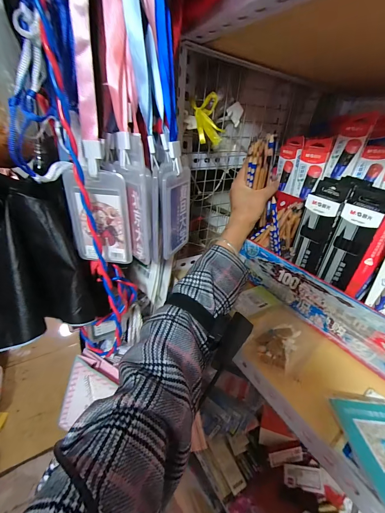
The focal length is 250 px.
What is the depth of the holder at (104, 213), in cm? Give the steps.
Endpoints: (100, 170), (109, 262)
Physical size ≈ 10.9 cm
Apparent size = √((109 - 100)² + (262 - 170)²) = 92 px
Depth = focal length × physical size / apparent size = 250 × 10.9 / 92 = 29.6 cm
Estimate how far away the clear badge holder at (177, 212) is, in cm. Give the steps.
Endpoints: (172, 170), (172, 256)
Physical size ≈ 11.3 cm
Apparent size = 256 - 170 = 86 px
Depth = focal length × physical size / apparent size = 250 × 11.3 / 86 = 32.8 cm
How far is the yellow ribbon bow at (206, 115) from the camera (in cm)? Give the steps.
Endpoints: (209, 93), (215, 147)
Physical size ≈ 8.5 cm
Apparent size = √((215 - 209)² + (147 - 93)²) = 54 px
Depth = focal length × physical size / apparent size = 250 × 8.5 / 54 = 39.4 cm
